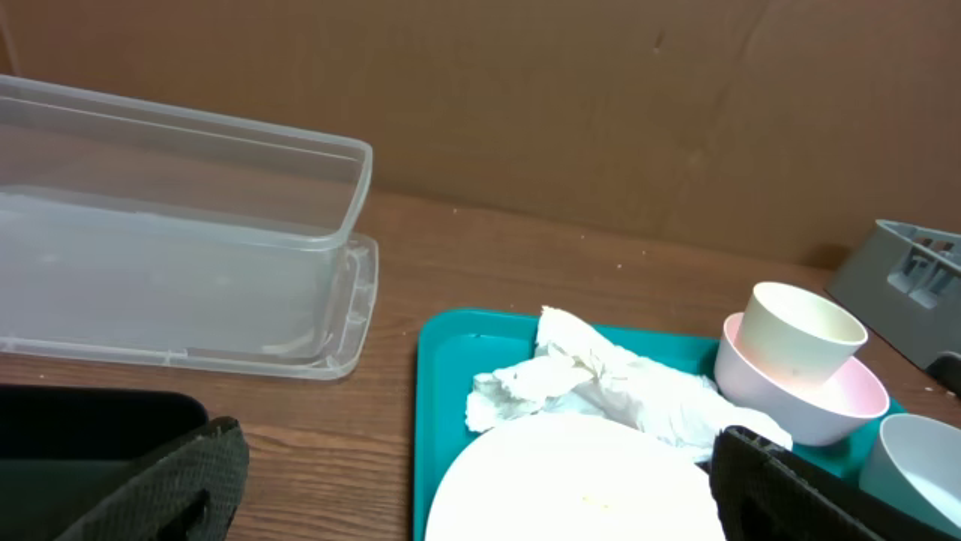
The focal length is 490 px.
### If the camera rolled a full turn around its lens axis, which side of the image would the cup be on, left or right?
Right.

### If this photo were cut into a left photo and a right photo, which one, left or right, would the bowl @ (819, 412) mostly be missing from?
Left.

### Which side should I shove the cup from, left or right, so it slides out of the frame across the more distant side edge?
Right.

